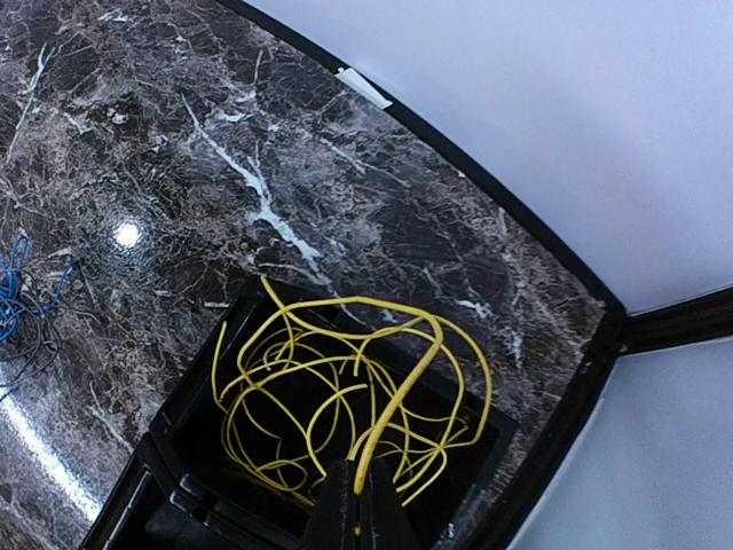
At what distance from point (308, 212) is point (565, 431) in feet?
0.96

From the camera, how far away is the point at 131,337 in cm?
24.5

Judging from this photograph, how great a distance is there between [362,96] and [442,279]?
179mm

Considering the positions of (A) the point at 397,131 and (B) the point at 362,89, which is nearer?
(A) the point at 397,131

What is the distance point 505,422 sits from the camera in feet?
0.64

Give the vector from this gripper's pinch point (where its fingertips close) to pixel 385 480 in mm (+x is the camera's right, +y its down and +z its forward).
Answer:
(6, -6, -13)

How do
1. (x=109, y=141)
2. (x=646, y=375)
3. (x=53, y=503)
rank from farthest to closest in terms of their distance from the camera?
(x=646, y=375)
(x=109, y=141)
(x=53, y=503)

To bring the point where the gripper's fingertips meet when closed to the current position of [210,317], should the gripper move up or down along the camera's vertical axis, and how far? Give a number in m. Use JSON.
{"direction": "up", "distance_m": 0.023}

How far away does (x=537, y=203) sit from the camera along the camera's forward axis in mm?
339

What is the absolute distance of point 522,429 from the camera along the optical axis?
275 mm

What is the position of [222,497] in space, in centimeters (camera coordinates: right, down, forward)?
(-6.4, 10.7, 16.2)

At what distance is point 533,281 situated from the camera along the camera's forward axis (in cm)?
31.1

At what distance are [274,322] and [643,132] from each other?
0.932ft

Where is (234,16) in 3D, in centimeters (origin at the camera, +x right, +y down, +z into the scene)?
(-12.8, -27.4, 34.0)

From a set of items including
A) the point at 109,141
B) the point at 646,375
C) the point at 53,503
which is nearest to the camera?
the point at 53,503

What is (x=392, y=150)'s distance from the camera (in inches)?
12.60

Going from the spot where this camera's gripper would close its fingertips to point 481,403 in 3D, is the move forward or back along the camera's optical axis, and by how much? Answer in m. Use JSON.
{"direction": "forward", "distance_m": 0.102}

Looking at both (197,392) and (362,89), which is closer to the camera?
(197,392)

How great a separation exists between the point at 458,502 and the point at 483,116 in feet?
0.96

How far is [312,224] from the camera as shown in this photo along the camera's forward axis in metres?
0.29

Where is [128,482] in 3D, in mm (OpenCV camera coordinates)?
(-137, 125, 187)

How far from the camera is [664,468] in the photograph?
0.21 metres

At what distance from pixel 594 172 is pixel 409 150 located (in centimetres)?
15.8

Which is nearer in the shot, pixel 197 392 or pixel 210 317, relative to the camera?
pixel 197 392

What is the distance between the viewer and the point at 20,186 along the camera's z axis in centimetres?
25.5

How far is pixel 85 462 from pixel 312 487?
24.5 cm

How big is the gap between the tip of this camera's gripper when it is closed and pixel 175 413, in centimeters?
15.7
